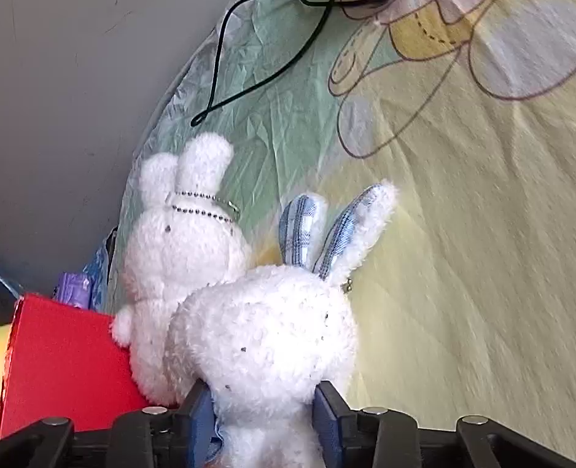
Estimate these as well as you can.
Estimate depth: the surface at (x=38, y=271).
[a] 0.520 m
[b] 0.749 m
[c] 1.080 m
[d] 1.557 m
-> [c]
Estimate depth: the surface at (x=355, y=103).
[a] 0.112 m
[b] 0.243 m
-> [b]
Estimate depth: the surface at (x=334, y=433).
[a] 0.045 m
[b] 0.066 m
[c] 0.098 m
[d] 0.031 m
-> [c]
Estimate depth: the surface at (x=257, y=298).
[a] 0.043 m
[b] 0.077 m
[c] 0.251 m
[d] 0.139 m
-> [d]
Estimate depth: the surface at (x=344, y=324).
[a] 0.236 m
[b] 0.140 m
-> [b]
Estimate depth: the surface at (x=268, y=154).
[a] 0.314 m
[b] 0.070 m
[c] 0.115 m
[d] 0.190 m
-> [a]
